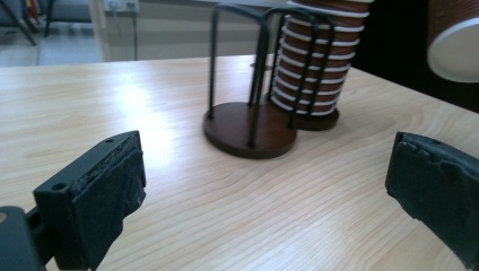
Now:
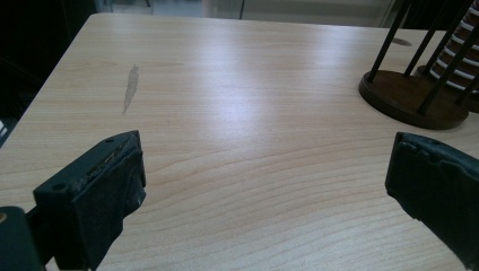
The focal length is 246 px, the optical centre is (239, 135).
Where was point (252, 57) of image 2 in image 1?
[90, 107]
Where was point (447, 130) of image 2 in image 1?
[278, 157]
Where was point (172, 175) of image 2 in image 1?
out of view
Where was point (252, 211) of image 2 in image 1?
out of view
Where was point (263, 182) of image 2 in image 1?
out of view
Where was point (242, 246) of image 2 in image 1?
out of view
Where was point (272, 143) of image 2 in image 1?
hidden
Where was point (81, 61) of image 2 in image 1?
out of view
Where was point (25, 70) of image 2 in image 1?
out of view
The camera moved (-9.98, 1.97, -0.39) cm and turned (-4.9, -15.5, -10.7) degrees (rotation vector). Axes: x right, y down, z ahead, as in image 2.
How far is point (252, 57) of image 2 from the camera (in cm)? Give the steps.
Match in image 1: (90, 107)
Lens distortion: small
Without the rotation = (90, 107) rotated by (4.9, 15.5, 10.7) degrees = (176, 71)
Parallax in x = 176 - 252 = -76 px
Pixels from centre = 176 - 239 = -63 px
Depth = (focal length * move right - pixels from centre * move ahead) / parallax = (246 * (-9.98) - (-63) * (-0.39)) / (-76) = (-2455.08 - 24.57) / (-76) = -2479.65 / (-76) = 32.6 cm
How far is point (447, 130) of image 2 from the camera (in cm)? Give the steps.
Match in image 1: (278, 157)
Lens distortion: small
Without the rotation = (278, 157) rotated by (4.9, 15.5, 10.7) degrees = (347, 151)
Parallax in x = 347 - 447 = -100 px
Pixels from centre = 347 - 239 = 108 px
Depth = (focal length * move right - pixels from centre * move ahead) / parallax = (246 * (-9.98) - 108 * (-0.39)) / (-100) = (-2455.08 - (-42.12)) / (-100) = -2412.96 / (-100) = 24.1 cm
